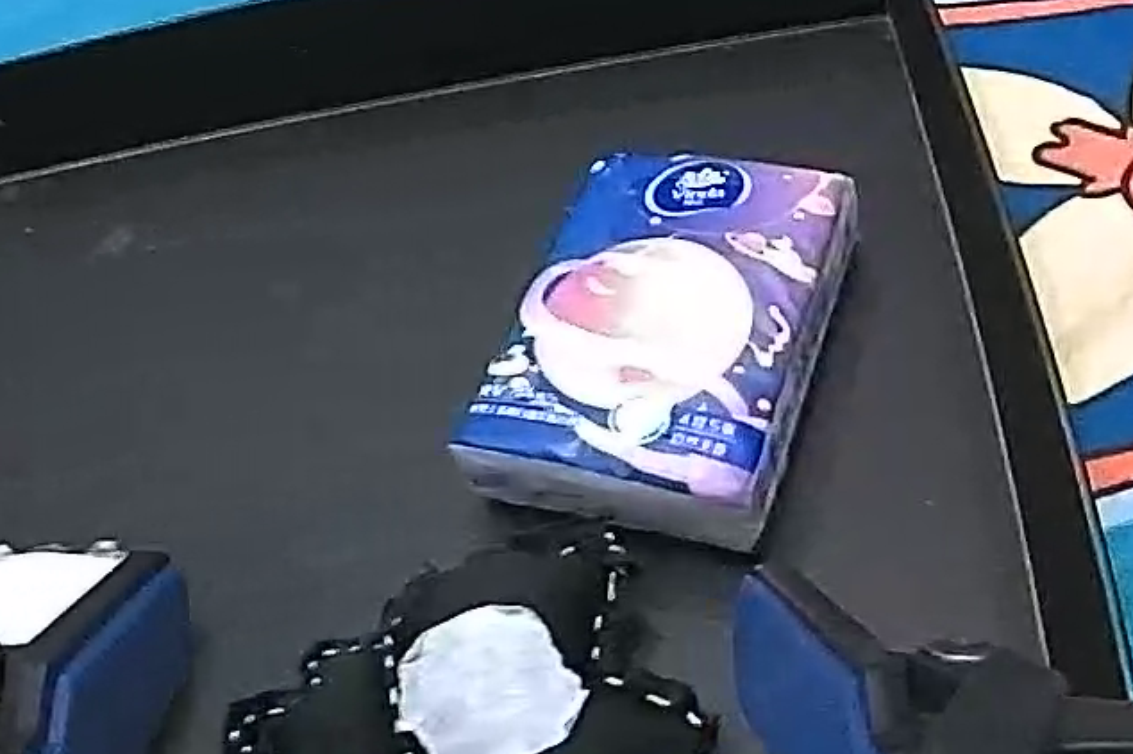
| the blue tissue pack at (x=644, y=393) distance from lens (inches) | 8.1 |
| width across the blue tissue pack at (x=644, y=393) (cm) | 5.1 |
